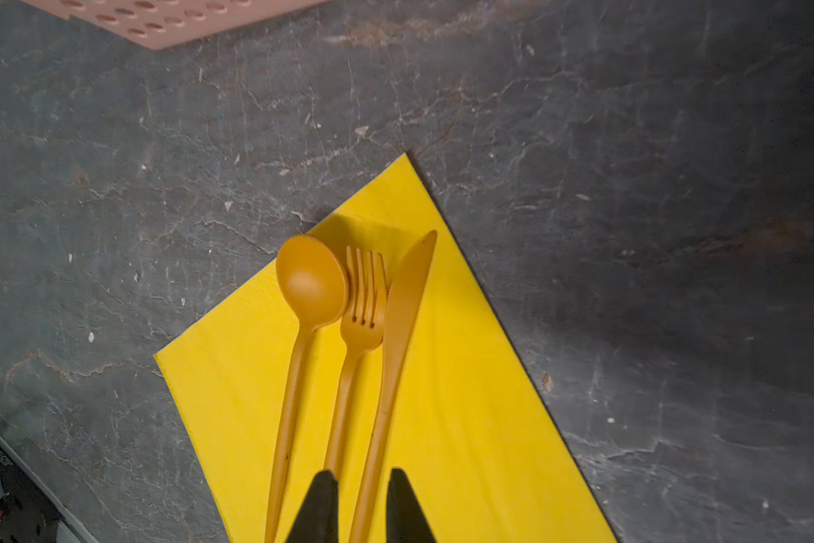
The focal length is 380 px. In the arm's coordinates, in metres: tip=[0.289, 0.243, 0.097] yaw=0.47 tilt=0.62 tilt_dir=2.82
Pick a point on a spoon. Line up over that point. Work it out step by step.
Spoon: at (310, 285)
Spot straight below the gripper: (440, 394)
Offset right in the picture ≈ -0.059 m
Offset up in the picture ≈ 0.046 m
Picture right, in the arm's axes = (cos(yaw), sin(yaw)) = (cos(0.47), sin(0.47)) = (0.892, 0.453)
Picture up, in the arm's axes = (-sin(yaw), cos(yaw)) = (-0.453, 0.892)
Move = offset right × picture right + offset up × picture up = -0.059 × (0.892, 0.453) + 0.046 × (-0.453, 0.892) = (-0.073, 0.014) m
Target = tip + move = (0.289, 0.243) + (-0.073, 0.014) = (0.216, 0.257) m
Distance to move = √((-0.073)² + 0.014²) = 0.074 m
Lined up to begin with (within 0.02 m)? 0.074 ≥ 0.02, so no
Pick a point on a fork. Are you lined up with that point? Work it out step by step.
Fork: at (359, 315)
Spot straight below the gripper: (440, 394)
Offset right in the picture ≈ -0.038 m
Offset up in the picture ≈ 0.033 m
Picture right, in the arm's axes = (cos(yaw), sin(yaw)) = (cos(0.47), sin(0.47)) = (0.892, 0.453)
Picture up, in the arm's axes = (-sin(yaw), cos(yaw)) = (-0.453, 0.892)
Move = offset right × picture right + offset up × picture up = -0.038 × (0.892, 0.453) + 0.033 × (-0.453, 0.892) = (-0.049, 0.012) m
Target = tip + move = (0.289, 0.243) + (-0.049, 0.012) = (0.240, 0.255) m
Distance to move = √((-0.049)² + 0.012²) = 0.050 m
Lined up (within 0.02 m)? 0.050 ≥ 0.02, so no
